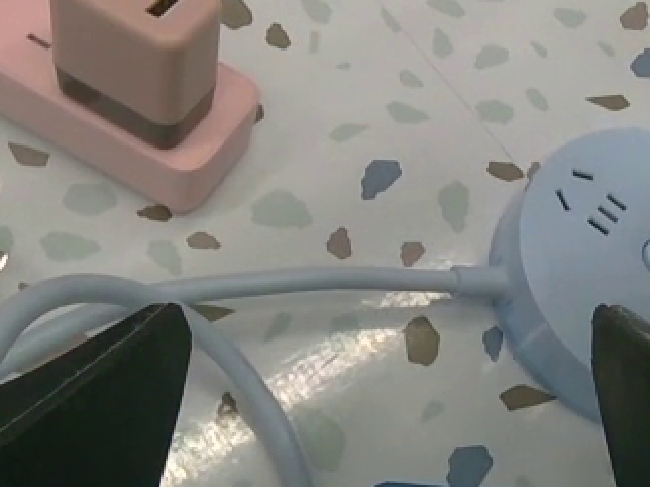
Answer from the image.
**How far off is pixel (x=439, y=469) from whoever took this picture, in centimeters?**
Around 24 cm.

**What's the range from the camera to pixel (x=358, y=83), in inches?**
Around 12 in.

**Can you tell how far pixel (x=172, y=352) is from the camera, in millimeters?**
Around 146 mm.

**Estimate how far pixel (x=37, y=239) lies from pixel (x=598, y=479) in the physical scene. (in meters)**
Around 0.19 m.

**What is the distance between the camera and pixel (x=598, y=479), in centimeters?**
Around 24 cm.

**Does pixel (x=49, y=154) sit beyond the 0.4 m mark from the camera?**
Nope.

